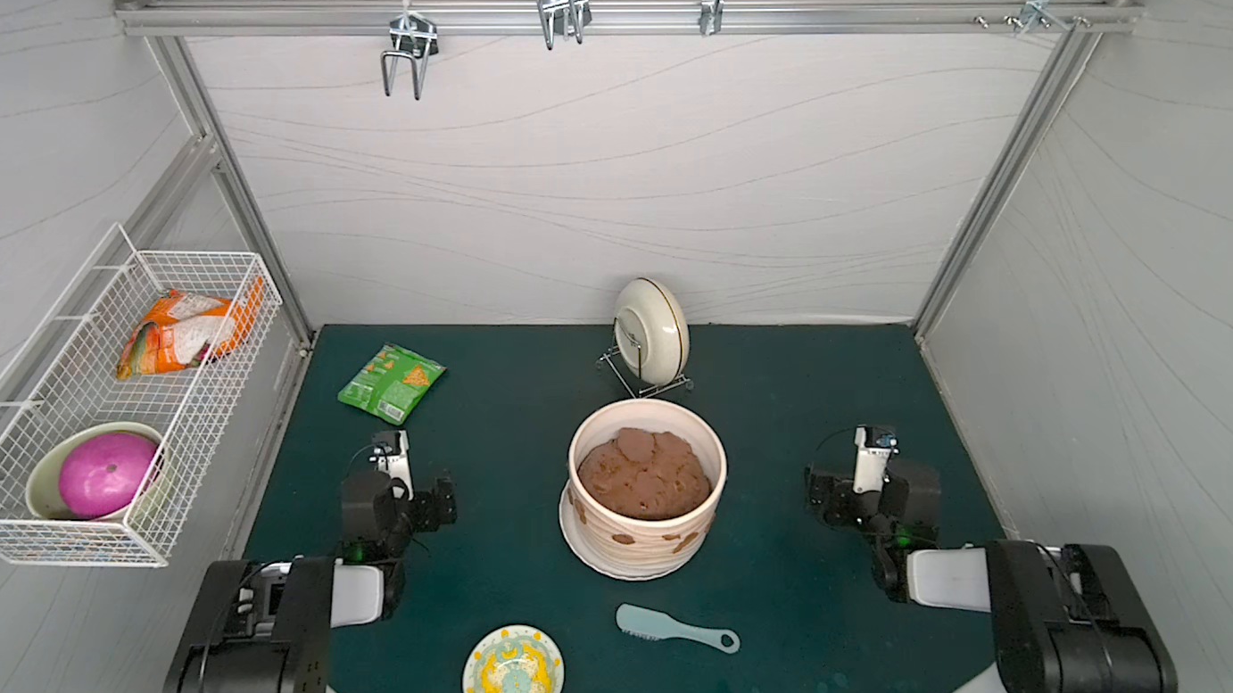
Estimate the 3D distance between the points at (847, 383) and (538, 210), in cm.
62.5
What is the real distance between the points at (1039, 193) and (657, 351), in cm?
60.4
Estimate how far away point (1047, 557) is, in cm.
53.9
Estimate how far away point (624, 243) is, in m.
1.160
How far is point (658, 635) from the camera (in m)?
0.863
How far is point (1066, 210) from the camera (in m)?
0.915
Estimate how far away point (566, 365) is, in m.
1.168
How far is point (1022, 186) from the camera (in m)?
1.003
